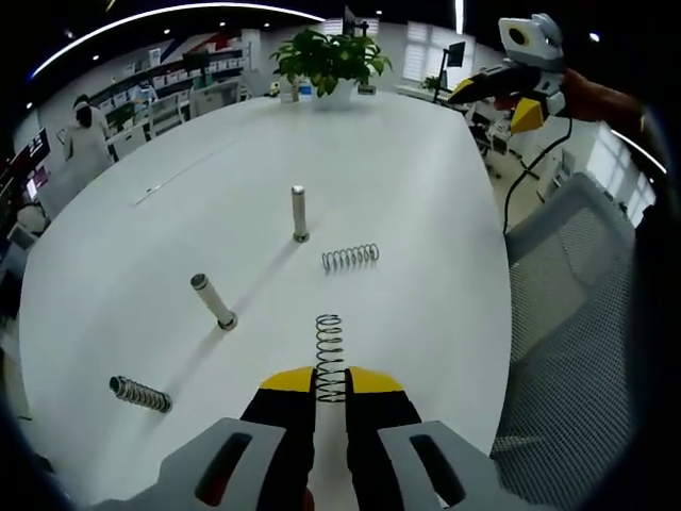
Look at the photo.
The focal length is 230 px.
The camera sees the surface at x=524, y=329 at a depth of 181 millimeters.
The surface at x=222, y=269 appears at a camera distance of 199 millimeters.
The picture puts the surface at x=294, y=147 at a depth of 395 millimeters.
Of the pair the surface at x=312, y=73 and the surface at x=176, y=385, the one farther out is the surface at x=312, y=73.
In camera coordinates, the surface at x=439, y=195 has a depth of 307 millimeters.
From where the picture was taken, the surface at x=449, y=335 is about 167 millimeters away.
